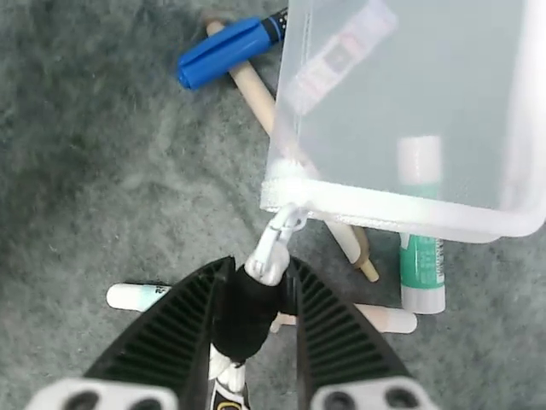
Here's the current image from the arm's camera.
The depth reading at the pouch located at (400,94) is 18 centimeters.
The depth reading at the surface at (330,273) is 19 centimeters.
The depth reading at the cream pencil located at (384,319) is 18 centimeters.
